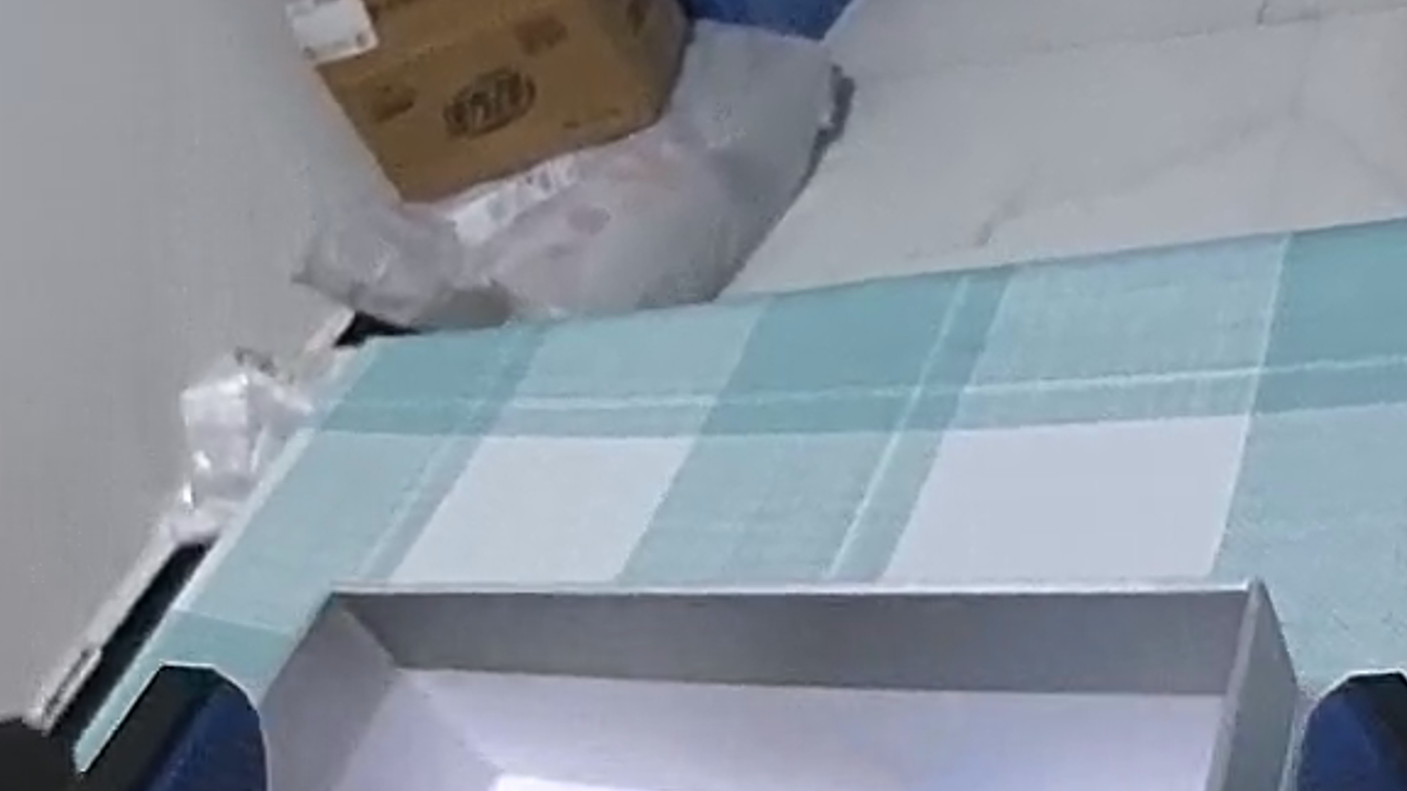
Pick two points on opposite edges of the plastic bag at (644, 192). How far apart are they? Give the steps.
Physical size ≈ 43.6 cm
Edge pixels: (391, 325), (840, 90)
Apparent size = √((840 - 391)² + (325 - 90)²) = 507 px
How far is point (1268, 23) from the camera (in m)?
1.191
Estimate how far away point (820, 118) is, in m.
1.318
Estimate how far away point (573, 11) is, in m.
1.179
